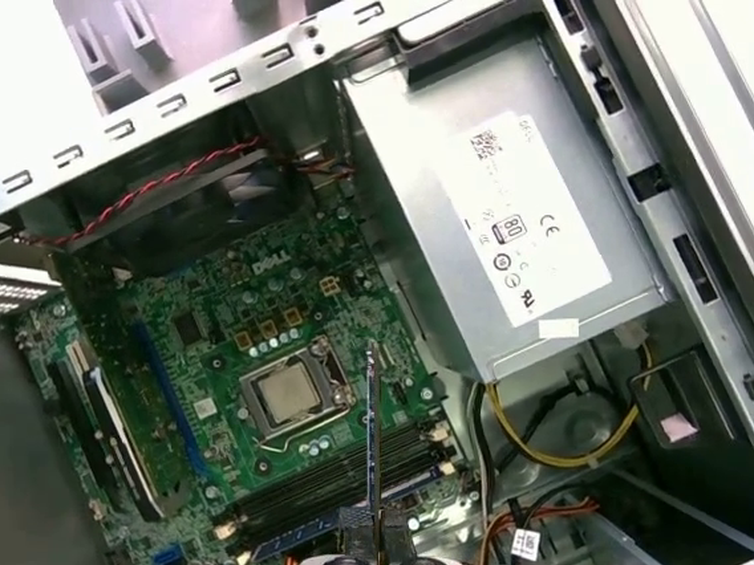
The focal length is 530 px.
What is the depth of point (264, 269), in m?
0.35
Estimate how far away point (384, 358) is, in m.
0.35
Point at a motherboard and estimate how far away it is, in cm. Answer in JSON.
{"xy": [201, 360], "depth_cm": 35.2}
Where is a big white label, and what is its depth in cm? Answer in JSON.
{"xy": [525, 219], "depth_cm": 20.4}
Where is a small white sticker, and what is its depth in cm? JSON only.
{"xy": [558, 328], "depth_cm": 20.2}
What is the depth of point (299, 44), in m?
0.20
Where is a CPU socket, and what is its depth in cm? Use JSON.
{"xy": [294, 395], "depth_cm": 34.3}
